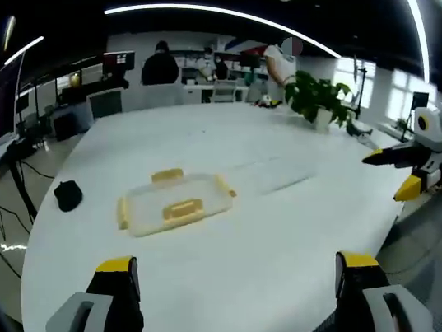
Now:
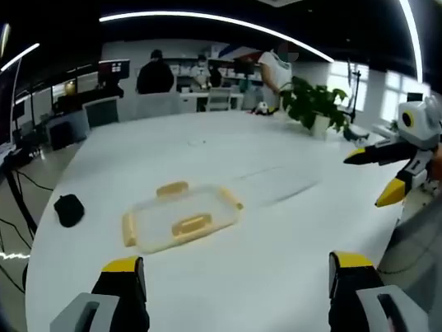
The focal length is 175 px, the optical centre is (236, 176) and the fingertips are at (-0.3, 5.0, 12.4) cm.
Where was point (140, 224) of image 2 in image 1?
[133, 208]
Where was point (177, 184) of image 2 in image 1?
[172, 171]
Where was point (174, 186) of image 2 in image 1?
[169, 173]
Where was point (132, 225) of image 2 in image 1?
[126, 209]
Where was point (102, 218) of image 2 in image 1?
[99, 203]
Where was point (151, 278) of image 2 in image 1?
[141, 260]
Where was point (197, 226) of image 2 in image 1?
[189, 210]
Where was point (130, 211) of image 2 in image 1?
[125, 196]
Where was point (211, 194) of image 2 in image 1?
[207, 181]
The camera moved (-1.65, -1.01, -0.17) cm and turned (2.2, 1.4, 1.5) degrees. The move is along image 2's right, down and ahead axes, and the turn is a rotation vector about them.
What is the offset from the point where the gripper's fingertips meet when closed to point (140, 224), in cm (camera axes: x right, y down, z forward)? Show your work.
In image 1: (133, 208)
Lens distortion: noticeable, but triangulation still works here
Corrected for the turn = (133, 208) rotated by (-2.2, -1.4, -1.5) degrees = (127, 218)
Shift in x = 127 - 140 = -13 px
Pixels from centre = 127 - 236 = -109 px
Depth = (focal length * move right - pixels from centre * move ahead) / shift = (175 * (-1.65) - (-109) * (-0.17)) / (-13) = (-288.75 - 18.53) / (-13) = -307.28 / (-13) = 23.6 cm
Right of the camera ~ -15.1 cm
Down from the camera ~ 7.5 cm
Offset = (right, down, depth) - fingertips = (-15.1, 7.5, 23.6) - (-0.3, 5.0, 12.4) = (-14.8, 2.5, 11.2) cm
Would the fingertips close on that exact spot? no
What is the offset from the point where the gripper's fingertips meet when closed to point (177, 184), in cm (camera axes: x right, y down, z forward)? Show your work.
In image 1: (172, 171)
Lens distortion: small
Corrected for the turn = (172, 171) rotated by (-2.2, -1.4, -1.5) degrees = (167, 179)
Shift in x = 167 - 177 = -10 px
Pixels from centre = 167 - 236 = -69 px
Depth = (focal length * move right - pixels from centre * move ahead) / shift = (175 * (-1.65) - (-69) * (-0.17)) / (-10) = (-288.75 - 11.73) / (-10) = -300.48 / (-10) = 30.0 cm
Right of the camera ~ -10.7 cm
Down from the camera ~ 1.6 cm
Offset = (right, down, depth) - fingertips = (-10.7, 1.6, 30.0) - (-0.3, 5.0, 12.4) = (-10.4, -3.4, 17.6) cm
Would the fingertips close on that exact spot? no
